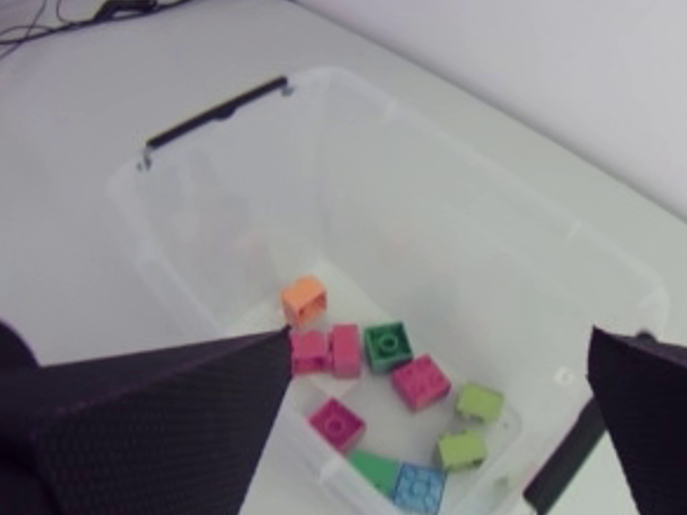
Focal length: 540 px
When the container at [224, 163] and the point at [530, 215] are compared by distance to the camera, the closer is the point at [530, 215].
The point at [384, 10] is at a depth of 69.5 cm.
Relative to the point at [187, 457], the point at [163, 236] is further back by 27.1 cm.
